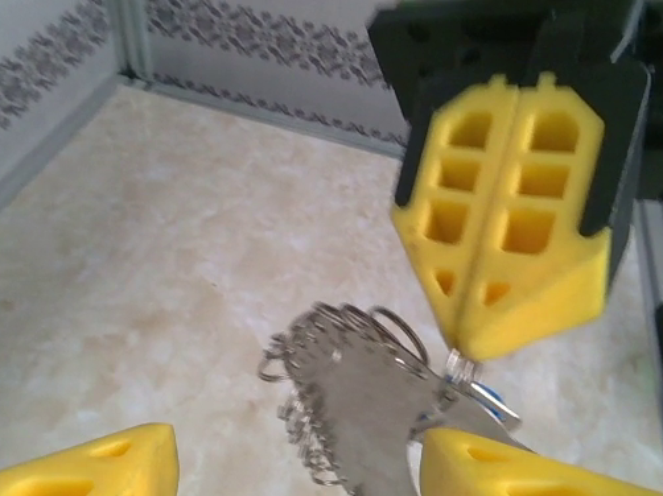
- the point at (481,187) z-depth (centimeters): 12.6
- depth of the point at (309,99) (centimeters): 77.2
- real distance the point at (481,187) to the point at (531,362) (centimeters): 44.0
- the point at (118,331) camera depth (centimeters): 47.6
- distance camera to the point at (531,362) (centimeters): 51.6
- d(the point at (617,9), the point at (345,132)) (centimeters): 64.9
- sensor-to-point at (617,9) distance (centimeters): 12.3
